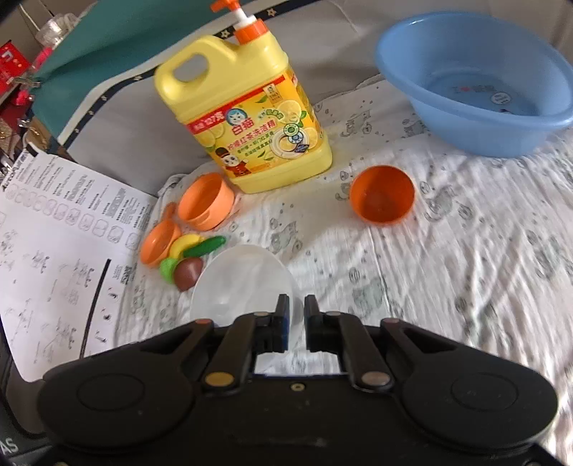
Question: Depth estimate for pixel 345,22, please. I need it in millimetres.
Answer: 306 millimetres

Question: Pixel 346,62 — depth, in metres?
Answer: 0.345 metres

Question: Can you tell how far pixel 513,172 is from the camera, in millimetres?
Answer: 218 millimetres

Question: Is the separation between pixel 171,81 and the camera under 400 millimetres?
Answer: yes

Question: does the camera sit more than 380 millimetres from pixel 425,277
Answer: no

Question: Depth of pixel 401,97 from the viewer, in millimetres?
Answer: 327 millimetres

